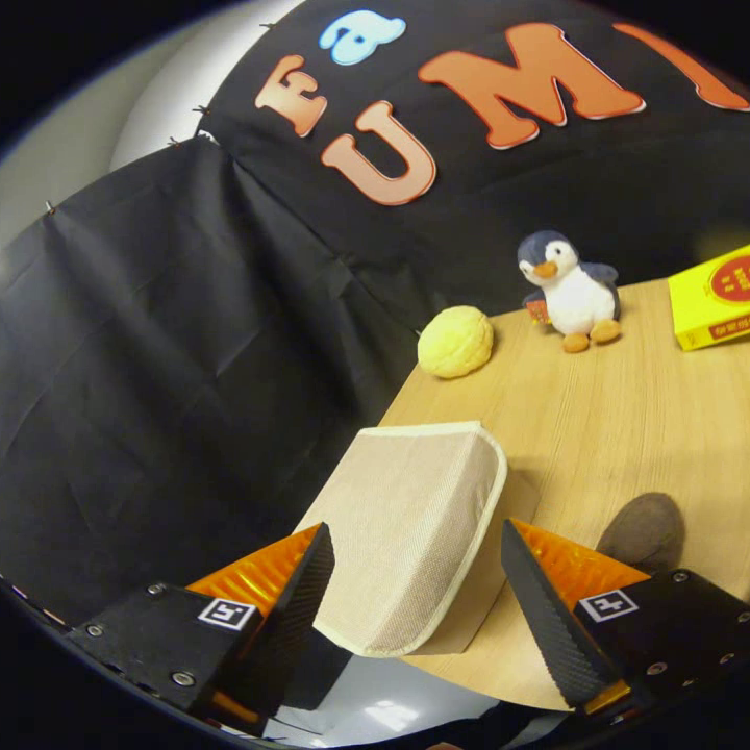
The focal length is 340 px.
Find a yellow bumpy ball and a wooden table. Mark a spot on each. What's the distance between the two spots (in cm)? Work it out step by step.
Yellow bumpy ball: at (455, 340), depth ≈ 67.1 cm
Wooden table: at (672, 417), depth ≈ 34.6 cm
Offset in the image plane ≈ 29.1 cm
Depth offset = 67.1 - 34.6 = 32.5 cm
Distance = sqrt(offset in the image plane^2 + depth offset^2) = sqrt(29.1^2 + 32.5^2) = 43.6 cm
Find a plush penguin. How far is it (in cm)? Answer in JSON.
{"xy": [573, 286], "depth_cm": 51.9}
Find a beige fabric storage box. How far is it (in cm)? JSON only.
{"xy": [401, 490], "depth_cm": 30.8}
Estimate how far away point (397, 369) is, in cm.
124.7
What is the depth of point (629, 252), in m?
0.588
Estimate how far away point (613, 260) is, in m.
0.633
